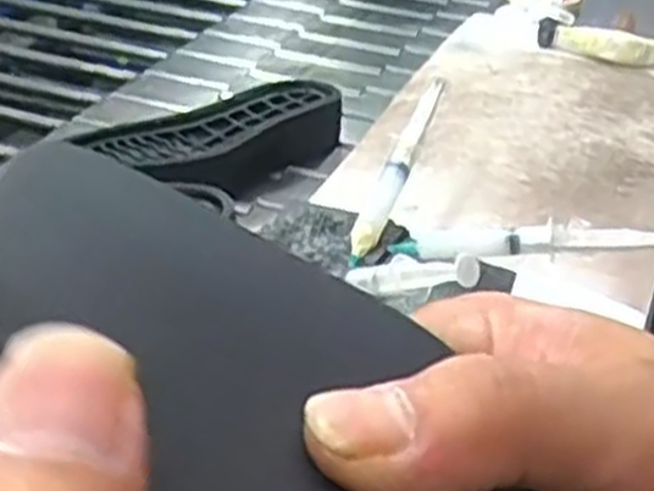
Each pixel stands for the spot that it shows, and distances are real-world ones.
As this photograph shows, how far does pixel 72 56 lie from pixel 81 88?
0.263 ft

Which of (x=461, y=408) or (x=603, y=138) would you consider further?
(x=603, y=138)

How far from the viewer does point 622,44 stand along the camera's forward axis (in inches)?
37.20

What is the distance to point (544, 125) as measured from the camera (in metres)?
0.824

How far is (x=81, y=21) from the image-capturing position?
1173 millimetres

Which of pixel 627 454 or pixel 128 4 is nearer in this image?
pixel 627 454

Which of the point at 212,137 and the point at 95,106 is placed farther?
the point at 95,106

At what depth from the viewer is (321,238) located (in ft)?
2.006

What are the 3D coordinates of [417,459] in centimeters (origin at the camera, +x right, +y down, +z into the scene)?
(1.5, 3.5, 15.6)

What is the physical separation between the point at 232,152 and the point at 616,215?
32.1 centimetres

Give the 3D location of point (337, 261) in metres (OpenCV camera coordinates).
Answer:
(0.007, 0.010, 0.592)

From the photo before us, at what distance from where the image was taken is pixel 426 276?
1.557 feet

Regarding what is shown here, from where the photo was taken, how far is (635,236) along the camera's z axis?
54.3 centimetres

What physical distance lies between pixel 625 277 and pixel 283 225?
22.5 centimetres

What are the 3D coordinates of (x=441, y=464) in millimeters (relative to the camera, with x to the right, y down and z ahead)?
(19, 35, 156)

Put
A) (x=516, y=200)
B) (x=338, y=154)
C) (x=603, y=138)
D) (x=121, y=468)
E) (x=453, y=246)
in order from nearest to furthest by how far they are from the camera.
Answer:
(x=121, y=468) < (x=453, y=246) < (x=516, y=200) < (x=603, y=138) < (x=338, y=154)

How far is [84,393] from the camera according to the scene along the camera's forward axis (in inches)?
4.81

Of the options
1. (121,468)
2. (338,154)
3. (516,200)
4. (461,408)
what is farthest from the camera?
(338,154)

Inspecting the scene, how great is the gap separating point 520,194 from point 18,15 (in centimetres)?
71.5

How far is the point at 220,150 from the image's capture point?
834mm

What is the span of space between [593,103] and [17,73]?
0.576 meters

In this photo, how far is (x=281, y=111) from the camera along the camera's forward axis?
0.887 metres

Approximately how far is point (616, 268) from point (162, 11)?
0.759m
